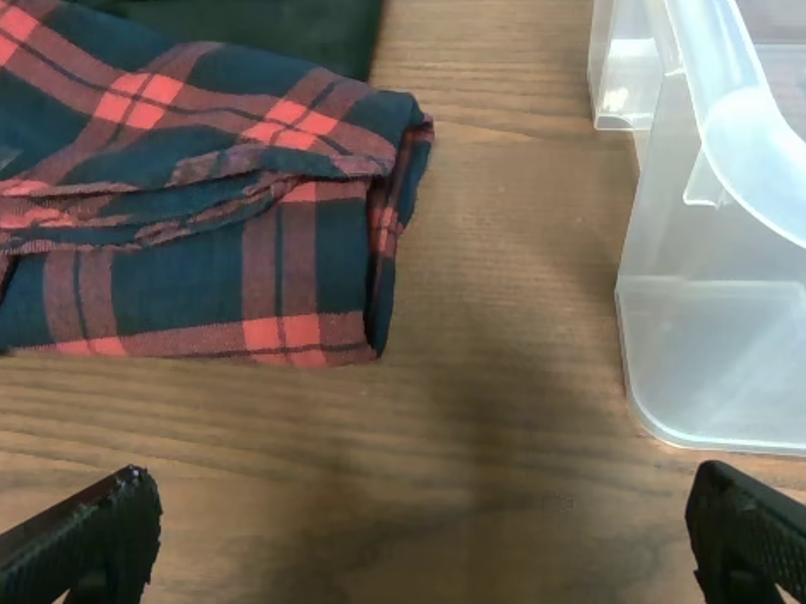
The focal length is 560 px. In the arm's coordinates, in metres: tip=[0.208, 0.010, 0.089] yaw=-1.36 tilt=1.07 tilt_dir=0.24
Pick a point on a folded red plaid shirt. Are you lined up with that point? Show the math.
Folded red plaid shirt: pixel (117, 211)
Going straight down, the gripper lands at: (423, 583)
Gap right in the picture ≈ -0.117 m
Gap up in the picture ≈ 0.124 m
Picture right, in the arm's axes = (cos(yaw), sin(yaw)) = (cos(-1.36), sin(-1.36)) = (0.209, -0.978)
Picture up, in the arm's axes = (-sin(yaw), cos(yaw)) = (0.978, 0.209)
Move = gap right * picture right + gap up * picture up = -0.117 * (0.209, -0.978) + 0.124 * (0.978, 0.209) = (0.097, 0.140) m
Target = tip + move = (0.208, 0.010) + (0.097, 0.140) = (0.305, 0.150) m
Length of the move = sqrt(0.097^2 + 0.140^2) = 0.170 m
Lined up (within 0.02 m)? 0.170 >= 0.02, so no
